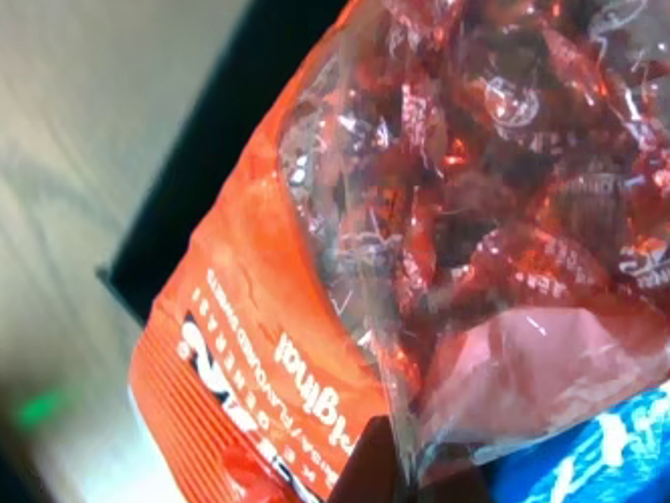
Estimate how far from the lens point <166, 61> is.
[A] 0.316 metres [B] 0.214 metres
Answer: [A] 0.316 metres
What's the camera's distance to point <65, 200>?
[A] 0.226 metres [B] 0.375 metres
Answer: [B] 0.375 metres
Point <87, 318> is how far from the camera?
[A] 0.108 metres [B] 0.203 metres [C] 0.722 metres [D] 0.383 metres
Answer: [D] 0.383 metres
